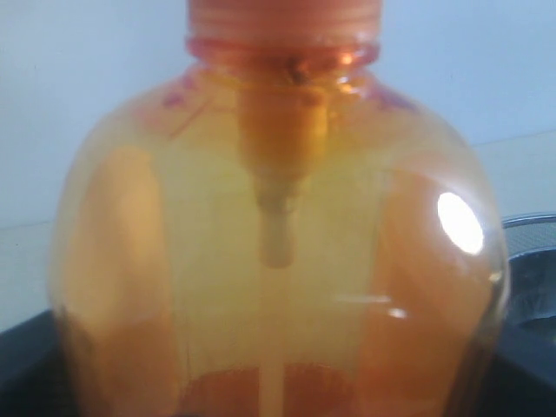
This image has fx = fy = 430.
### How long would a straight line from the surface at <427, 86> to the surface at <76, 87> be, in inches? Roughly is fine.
roughly 15 inches

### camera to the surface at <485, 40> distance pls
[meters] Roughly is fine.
roughly 0.48 meters

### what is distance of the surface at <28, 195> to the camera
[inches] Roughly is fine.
roughly 19 inches

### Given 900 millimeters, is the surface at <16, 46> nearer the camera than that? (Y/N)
Y

